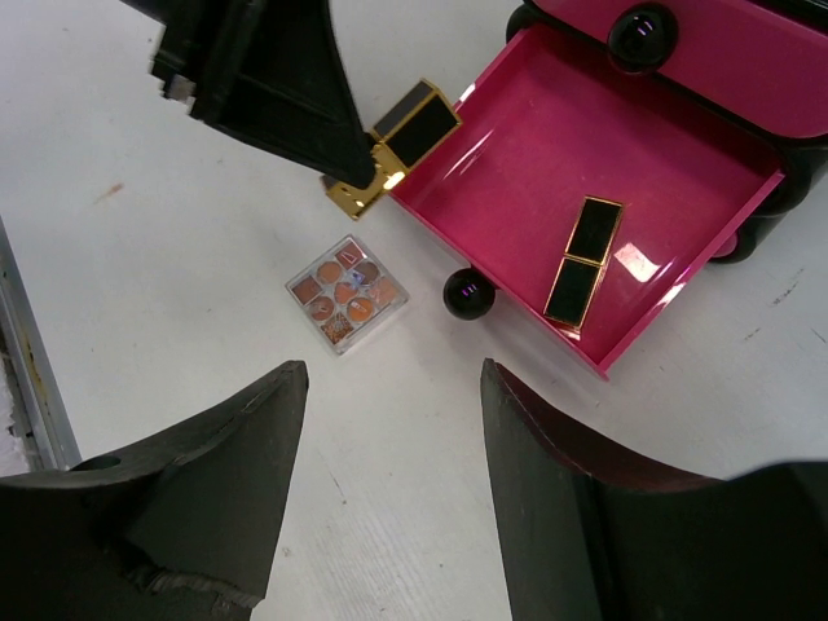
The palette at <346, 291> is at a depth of 0.380 m.
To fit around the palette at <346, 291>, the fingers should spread 0.068 m.
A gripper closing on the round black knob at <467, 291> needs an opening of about 0.029 m.
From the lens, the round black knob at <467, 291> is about 0.292 m away.
